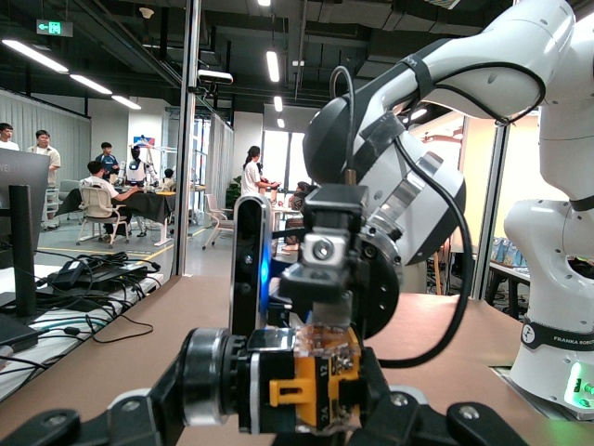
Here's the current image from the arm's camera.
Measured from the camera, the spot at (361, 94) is 38.3 cm away.
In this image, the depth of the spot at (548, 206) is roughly 71.4 cm.
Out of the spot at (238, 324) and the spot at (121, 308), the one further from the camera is the spot at (121, 308).
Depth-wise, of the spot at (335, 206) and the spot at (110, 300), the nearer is the spot at (335, 206).
